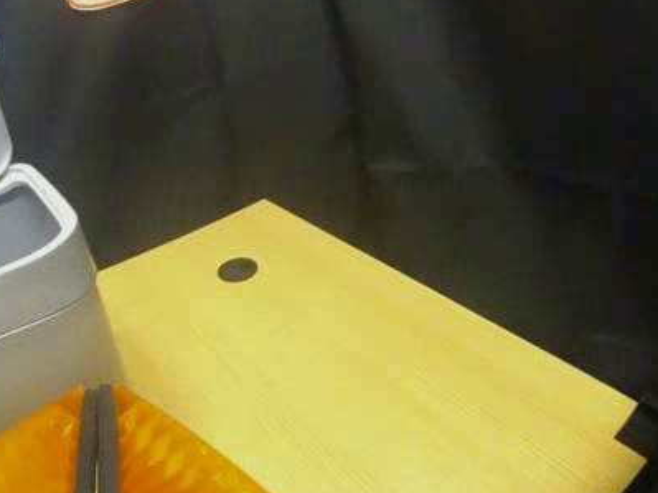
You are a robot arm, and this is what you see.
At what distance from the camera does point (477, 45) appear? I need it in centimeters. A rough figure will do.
Close to 72cm.
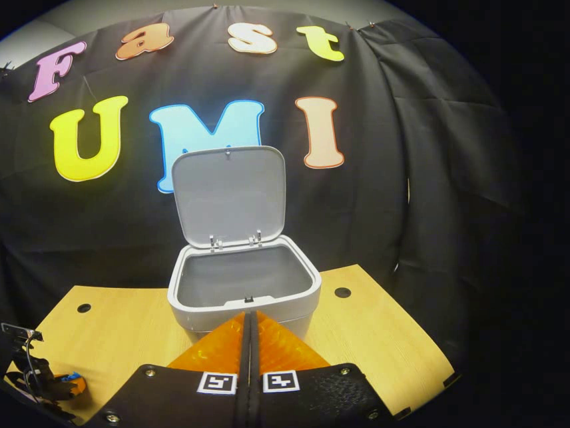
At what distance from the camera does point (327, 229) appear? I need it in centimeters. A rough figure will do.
Close to 77cm.
